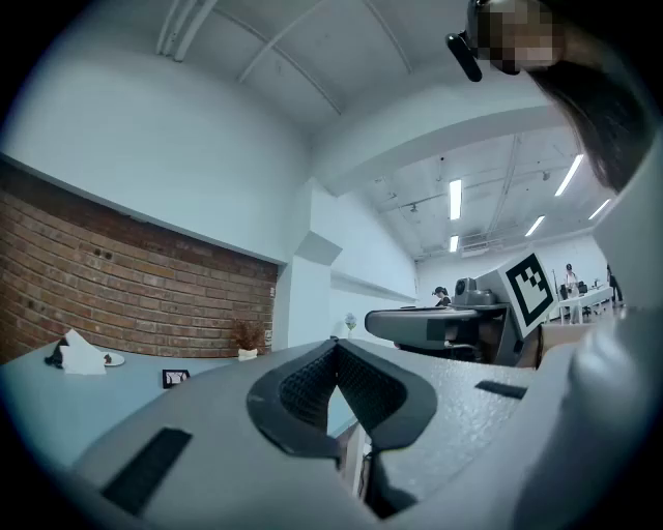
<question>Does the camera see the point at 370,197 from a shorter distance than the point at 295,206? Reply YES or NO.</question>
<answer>NO.</answer>
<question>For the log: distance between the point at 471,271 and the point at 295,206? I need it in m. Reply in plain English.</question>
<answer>About 5.96 meters apart.</answer>
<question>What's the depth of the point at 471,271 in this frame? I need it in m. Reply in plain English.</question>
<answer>That's 4.30 meters.</answer>
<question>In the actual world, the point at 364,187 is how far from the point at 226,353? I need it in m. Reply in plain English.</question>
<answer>It's about 2.88 meters.</answer>
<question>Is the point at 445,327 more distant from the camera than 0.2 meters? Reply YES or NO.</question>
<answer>NO.</answer>
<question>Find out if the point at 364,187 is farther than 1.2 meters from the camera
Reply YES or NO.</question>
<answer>YES.</answer>
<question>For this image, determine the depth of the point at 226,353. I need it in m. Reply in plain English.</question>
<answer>The camera is 0.77 meters from the point at 226,353.</answer>
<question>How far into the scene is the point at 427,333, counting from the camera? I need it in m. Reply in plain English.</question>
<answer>It's about 0.12 meters away.</answer>
